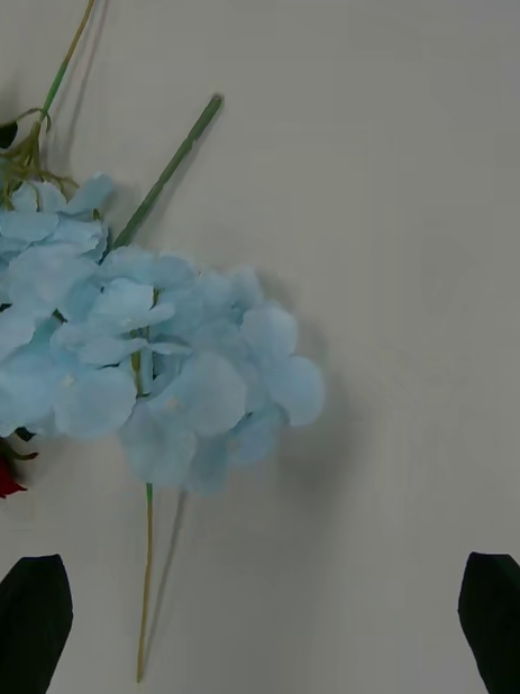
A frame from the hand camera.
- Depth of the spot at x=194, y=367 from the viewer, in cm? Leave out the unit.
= 19.3
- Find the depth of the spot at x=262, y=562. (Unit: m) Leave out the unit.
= 0.264
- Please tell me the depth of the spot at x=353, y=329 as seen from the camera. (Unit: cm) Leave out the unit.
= 24.1
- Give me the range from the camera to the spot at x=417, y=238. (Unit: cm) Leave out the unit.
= 22.8
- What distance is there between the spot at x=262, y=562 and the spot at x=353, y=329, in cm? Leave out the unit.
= 15.0
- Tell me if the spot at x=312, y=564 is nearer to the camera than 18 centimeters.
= no
